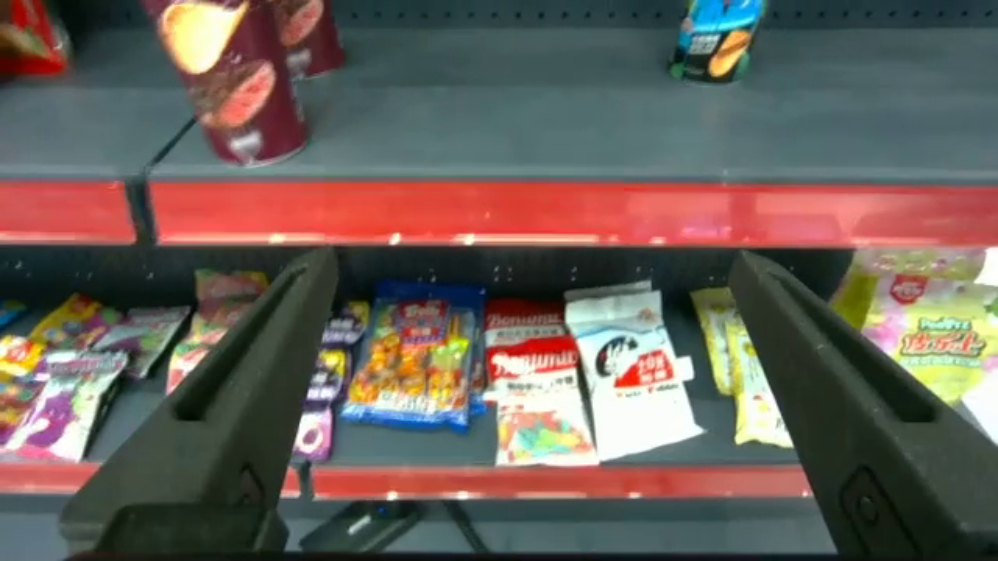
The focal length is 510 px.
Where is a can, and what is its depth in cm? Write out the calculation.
Position in the image: (220, 39)
Endpoints: (187, 92), (281, 48)
Apparent size = sqrt((281 - 187)^2 + (92 - 48)^2) = 104 px
Physical size ≈ 6.3 cm
Distance from the camera = focal length * physical size / apparent size = 510 * 6.3 / 104 = 30.9 cm
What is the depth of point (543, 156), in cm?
35.0
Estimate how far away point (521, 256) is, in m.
0.786
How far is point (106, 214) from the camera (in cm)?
34.6
